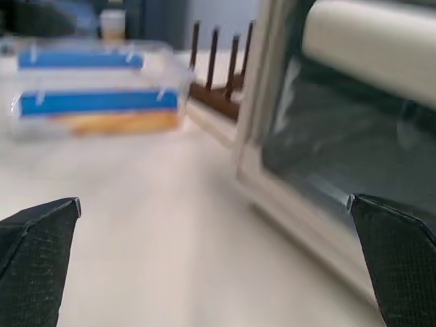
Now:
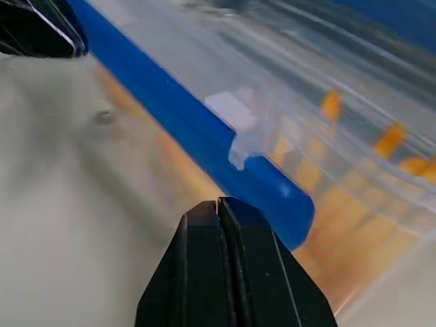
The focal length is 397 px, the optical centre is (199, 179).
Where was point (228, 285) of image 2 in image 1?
on the gripper
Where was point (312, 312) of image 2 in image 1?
on the gripper
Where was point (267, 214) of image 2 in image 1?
on the gripper
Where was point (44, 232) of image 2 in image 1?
out of view
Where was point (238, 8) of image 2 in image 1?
[276, 174]
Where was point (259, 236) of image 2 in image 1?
on the gripper
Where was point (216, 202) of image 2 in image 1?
on the gripper
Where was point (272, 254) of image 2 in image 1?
on the gripper
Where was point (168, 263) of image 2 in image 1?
on the gripper
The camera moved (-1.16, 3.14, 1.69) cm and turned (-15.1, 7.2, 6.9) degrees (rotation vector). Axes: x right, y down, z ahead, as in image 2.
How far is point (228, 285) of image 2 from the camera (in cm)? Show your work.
In image 1: it moves with the camera, so can't triangulate
Depth ~ 6.4 cm
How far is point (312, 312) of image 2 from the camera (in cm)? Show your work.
In image 1: it moves with the camera, so can't triangulate
Depth ~ 6.1 cm
